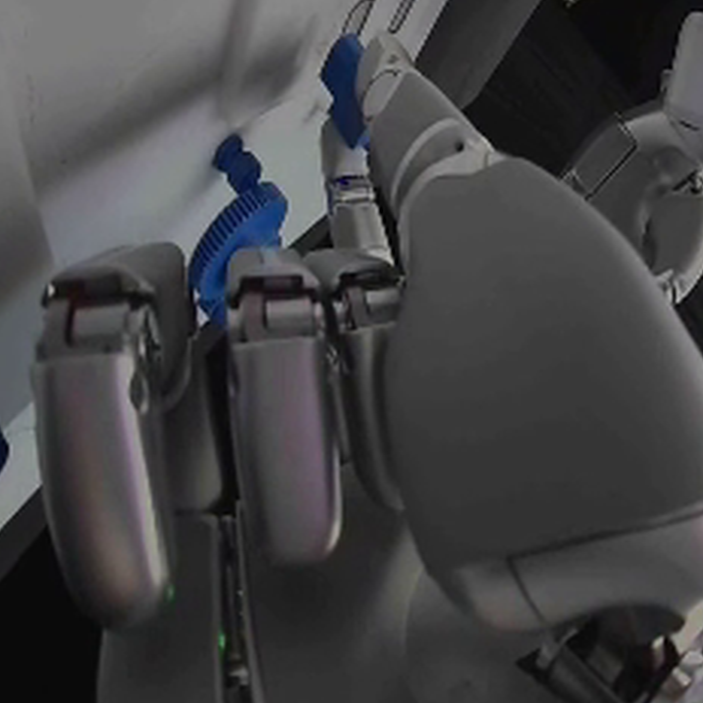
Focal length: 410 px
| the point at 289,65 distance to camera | 12.9 cm |
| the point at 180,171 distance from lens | 13.8 cm |
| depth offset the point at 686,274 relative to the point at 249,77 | 5.1 cm |
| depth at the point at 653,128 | 18.0 cm |
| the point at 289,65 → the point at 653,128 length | 21.2 cm |
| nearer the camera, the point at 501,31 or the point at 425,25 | the point at 425,25 |
